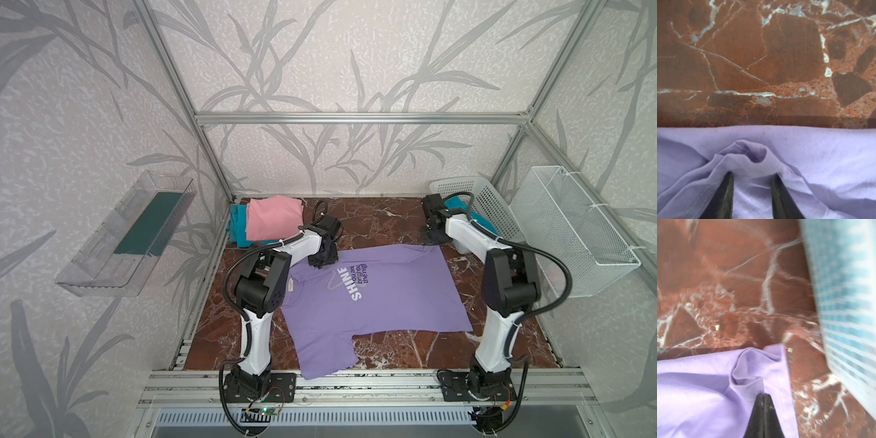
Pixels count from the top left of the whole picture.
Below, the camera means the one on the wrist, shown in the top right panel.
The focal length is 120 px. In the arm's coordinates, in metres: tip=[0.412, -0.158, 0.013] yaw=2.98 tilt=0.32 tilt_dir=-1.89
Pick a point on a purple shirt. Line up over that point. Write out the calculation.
Purple shirt: at (842, 170)
Going straight down, the gripper lands at: (750, 180)
Gap right in the image: about 0.072 m
Gap up in the image: about 0.006 m
Image right, in the arm's axes = (cos(yaw), sin(yaw)) = (cos(2.98), sin(2.98)) = (-0.987, 0.161)
Image up, in the arm's axes = (-sin(yaw), cos(yaw)) = (-0.161, -0.987)
Move = gap right * image right + gap up * image up = 0.072 * (-0.987, 0.161) + 0.006 * (-0.161, -0.987) = (-0.072, 0.006) m
Target = tip + move = (0.412, -0.158) + (-0.072, 0.006) = (0.340, -0.152) m
Length of the move = sqrt((-0.072)^2 + 0.006^2) = 0.072 m
Lined up before moving (within 0.02 m)? 0.072 >= 0.02, so no
